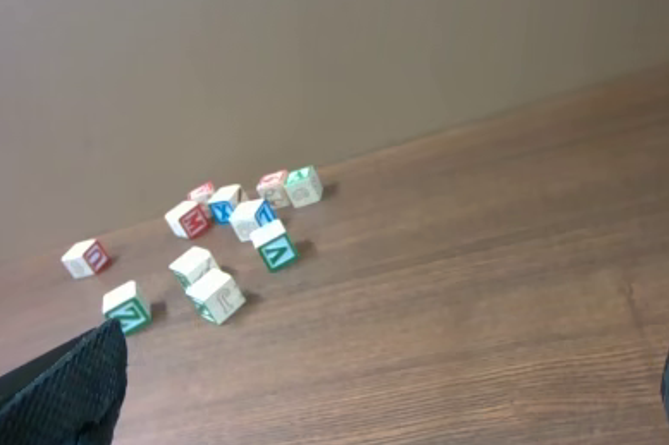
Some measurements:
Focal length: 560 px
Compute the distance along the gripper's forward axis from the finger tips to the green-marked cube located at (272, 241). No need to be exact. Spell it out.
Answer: fourteen inches
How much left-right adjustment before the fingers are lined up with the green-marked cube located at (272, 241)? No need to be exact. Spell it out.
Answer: left four inches
